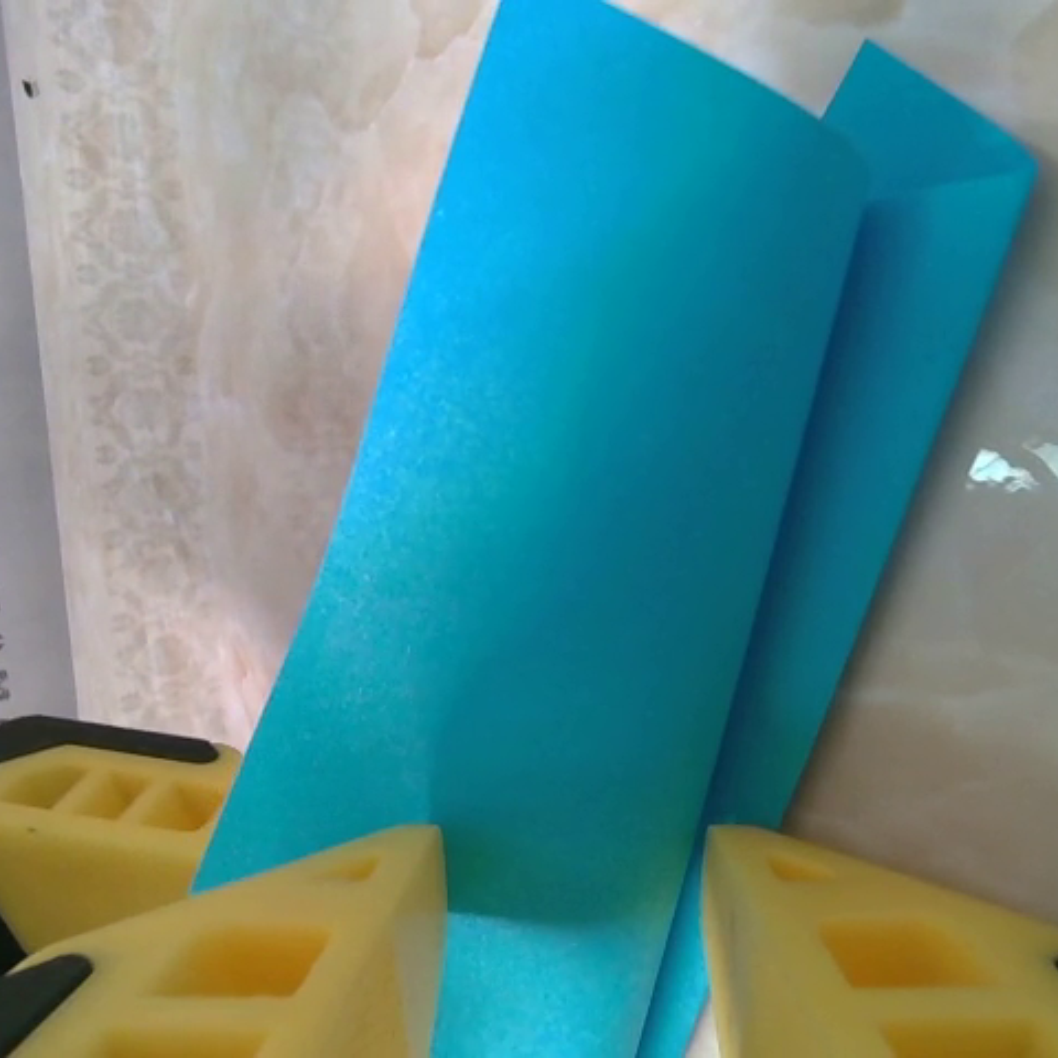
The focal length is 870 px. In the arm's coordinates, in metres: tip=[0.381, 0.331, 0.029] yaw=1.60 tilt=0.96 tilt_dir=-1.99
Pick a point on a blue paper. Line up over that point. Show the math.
Blue paper: at (951, 177)
Going straight down, the gripper lands at: (577, 866)
Gap right in the image ~ 0.033 m
Gap up in the image ~ 0.066 m
Image right, in the arm's axes = (cos(yaw), sin(yaw)) = (cos(1.60), sin(1.60)) = (-0.029, 1.000)
Image up, in the arm's axes = (-sin(yaw), cos(yaw)) = (-1.000, -0.029)
Move = gap right * image right + gap up * image up = 0.033 * (-0.029, 1.000) + 0.066 * (-1.000, -0.029) = (-0.067, 0.031) m
New position = tip + move = (0.381, 0.331) + (-0.067, 0.031) = (0.314, 0.362) m
Length of the move = sqrt((-0.067)**2 + 0.031**2) = 0.074 m
Lined up before moving (within 0.02 m)? 0.074 >= 0.02, so no
